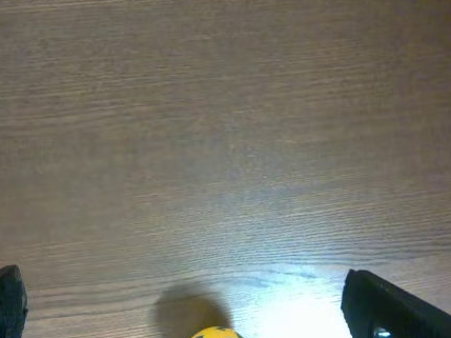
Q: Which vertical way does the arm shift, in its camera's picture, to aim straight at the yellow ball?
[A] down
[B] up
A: [A] down
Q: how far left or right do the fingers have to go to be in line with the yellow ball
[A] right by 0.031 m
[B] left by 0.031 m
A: [A] right by 0.031 m
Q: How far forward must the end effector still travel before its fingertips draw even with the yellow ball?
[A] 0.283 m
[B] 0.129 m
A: [B] 0.129 m
